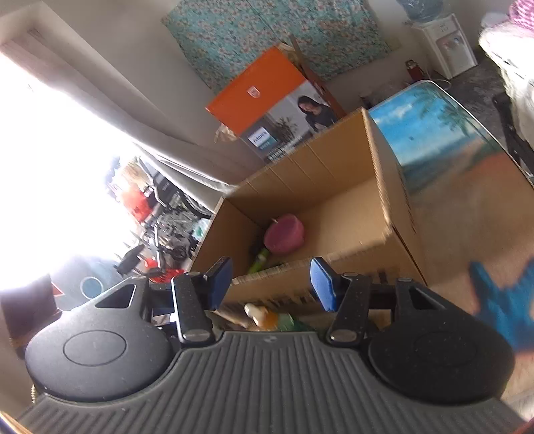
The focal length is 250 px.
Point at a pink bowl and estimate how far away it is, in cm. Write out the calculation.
Position in the image: (284, 235)
Edges: (269, 251), (300, 221)
Apparent span = sqrt((300 - 269)^2 + (251 - 221)^2) = 43 px
Real span: about 7.4 cm
Distance = focal length * real span / apparent span = 250 * 7.4 / 43 = 43.0 cm
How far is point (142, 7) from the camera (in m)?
1.278
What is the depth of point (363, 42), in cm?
127.2
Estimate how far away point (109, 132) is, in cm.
131.5
